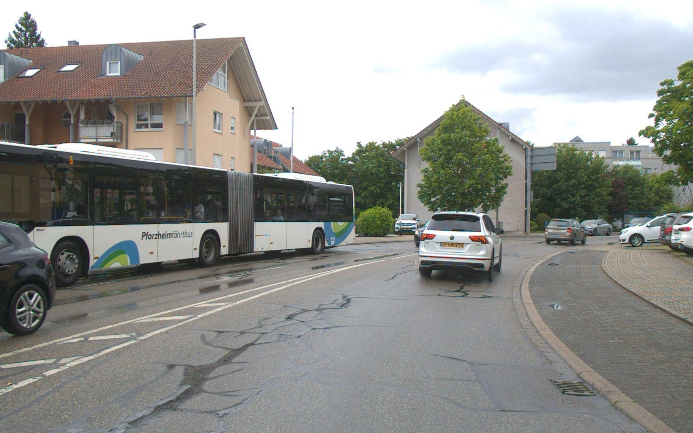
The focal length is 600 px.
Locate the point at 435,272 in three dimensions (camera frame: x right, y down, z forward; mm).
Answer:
(2108, 1253, 14232)

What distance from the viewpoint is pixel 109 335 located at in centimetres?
766

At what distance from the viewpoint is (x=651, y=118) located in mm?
35561

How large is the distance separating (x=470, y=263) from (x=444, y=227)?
1022 mm

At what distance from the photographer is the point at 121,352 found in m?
6.69

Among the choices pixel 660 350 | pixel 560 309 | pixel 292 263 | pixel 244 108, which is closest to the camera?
pixel 660 350

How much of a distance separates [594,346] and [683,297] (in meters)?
4.96

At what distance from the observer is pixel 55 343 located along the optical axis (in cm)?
712

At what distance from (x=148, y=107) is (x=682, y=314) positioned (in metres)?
34.4

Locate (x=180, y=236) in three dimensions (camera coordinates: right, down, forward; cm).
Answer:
(-442, 50, 1614)

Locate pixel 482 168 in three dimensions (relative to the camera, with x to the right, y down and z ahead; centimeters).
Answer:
(1055, -353, 4676)

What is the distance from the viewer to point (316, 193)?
81.8 feet

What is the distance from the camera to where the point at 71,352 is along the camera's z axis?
6673 millimetres

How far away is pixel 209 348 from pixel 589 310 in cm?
658

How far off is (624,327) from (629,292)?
4.21 meters

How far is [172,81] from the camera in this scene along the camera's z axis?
37.9 meters

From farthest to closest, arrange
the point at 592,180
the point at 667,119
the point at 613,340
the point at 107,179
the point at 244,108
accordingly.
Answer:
the point at 592,180 → the point at 244,108 → the point at 667,119 → the point at 107,179 → the point at 613,340

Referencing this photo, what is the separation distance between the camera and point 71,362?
6.20m

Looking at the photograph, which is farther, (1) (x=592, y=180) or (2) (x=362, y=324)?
(1) (x=592, y=180)

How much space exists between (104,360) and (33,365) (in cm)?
66

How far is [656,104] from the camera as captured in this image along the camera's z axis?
36.3 metres

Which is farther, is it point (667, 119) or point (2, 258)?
point (667, 119)

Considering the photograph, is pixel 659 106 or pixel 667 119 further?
pixel 659 106
